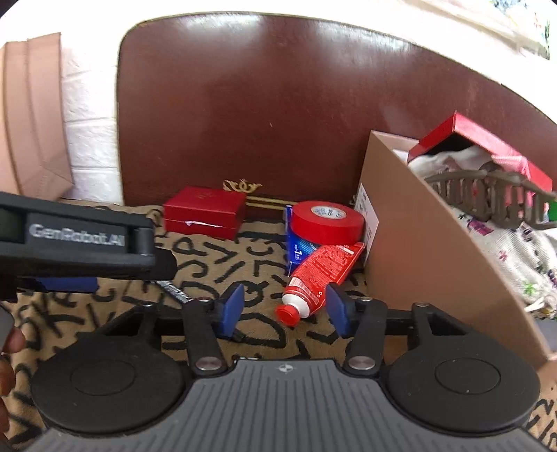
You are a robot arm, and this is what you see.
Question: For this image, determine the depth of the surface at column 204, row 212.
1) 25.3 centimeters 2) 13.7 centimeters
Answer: 1

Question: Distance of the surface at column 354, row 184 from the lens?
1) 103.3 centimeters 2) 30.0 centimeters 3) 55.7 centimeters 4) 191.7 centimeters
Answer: 2

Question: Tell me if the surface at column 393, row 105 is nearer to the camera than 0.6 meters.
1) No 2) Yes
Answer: 2

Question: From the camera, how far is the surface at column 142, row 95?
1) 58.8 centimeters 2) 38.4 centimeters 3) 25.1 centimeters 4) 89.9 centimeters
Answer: 3

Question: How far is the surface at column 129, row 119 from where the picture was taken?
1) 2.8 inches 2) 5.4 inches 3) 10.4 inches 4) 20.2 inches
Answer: 3

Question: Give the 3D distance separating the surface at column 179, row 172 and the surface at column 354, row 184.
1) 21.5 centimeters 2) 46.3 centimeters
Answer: 1

